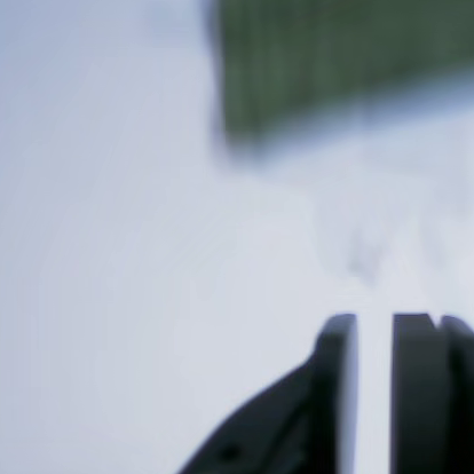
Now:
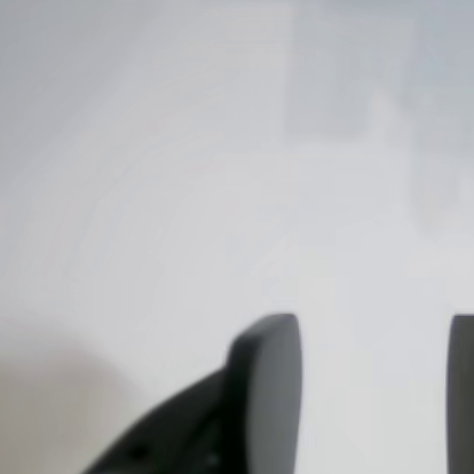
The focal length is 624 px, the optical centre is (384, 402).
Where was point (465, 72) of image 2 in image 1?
out of view
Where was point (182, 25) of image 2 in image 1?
out of view
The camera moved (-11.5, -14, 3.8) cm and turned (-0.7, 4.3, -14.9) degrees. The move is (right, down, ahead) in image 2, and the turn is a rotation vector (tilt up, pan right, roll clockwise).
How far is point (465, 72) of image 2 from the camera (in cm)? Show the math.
Match in image 1: out of view, so can't triangulate
Depth by eye ≈ 24.4 cm
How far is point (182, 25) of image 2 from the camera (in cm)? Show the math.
Match in image 1: out of view, so can't triangulate
Depth by eye ≈ 26.3 cm
